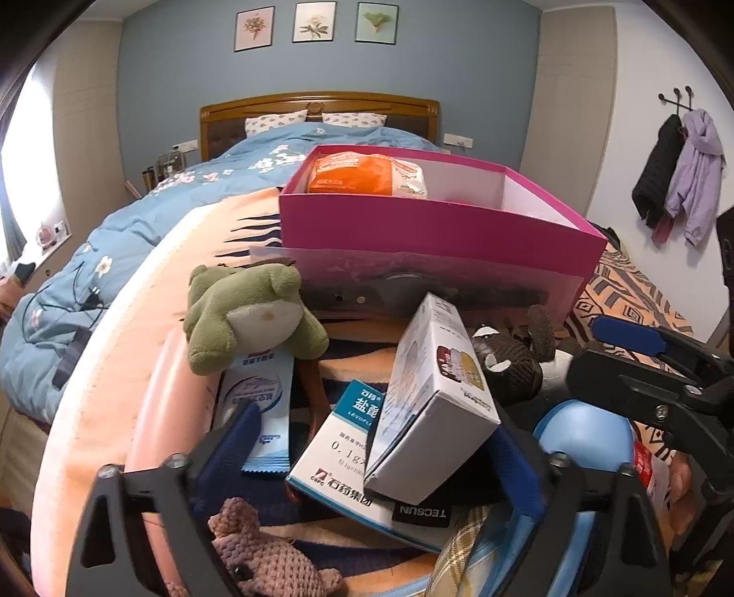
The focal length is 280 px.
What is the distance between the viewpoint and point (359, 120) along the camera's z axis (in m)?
1.495

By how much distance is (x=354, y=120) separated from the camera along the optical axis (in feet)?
4.898

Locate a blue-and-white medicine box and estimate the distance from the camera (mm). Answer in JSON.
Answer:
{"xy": [339, 454], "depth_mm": 120}

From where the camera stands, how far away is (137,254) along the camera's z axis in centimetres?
49.5

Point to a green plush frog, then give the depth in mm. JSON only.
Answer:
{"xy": [247, 312], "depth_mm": 133}

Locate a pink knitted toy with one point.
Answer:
(261, 560)

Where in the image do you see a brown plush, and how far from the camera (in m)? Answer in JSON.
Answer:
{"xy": [509, 362], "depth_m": 0.148}

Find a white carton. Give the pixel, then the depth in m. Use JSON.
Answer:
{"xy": [436, 399], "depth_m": 0.076}

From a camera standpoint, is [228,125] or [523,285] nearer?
[523,285]

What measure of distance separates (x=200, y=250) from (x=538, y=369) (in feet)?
1.267

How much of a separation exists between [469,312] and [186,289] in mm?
282

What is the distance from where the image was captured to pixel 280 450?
133mm

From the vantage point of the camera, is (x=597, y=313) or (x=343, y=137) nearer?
(x=597, y=313)

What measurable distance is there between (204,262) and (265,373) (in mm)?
211

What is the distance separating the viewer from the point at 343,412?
13.5cm

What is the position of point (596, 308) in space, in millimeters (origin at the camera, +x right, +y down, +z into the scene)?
(302, -21, 287)

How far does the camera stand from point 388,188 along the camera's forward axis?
27.2cm

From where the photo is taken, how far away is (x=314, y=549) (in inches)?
4.34

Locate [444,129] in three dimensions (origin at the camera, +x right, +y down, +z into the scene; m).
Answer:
(0.582, -1.504, 1.754)

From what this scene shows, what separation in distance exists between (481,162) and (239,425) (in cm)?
44.0

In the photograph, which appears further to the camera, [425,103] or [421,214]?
[425,103]

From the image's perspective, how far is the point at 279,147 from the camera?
1203mm

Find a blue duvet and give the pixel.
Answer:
(92,275)
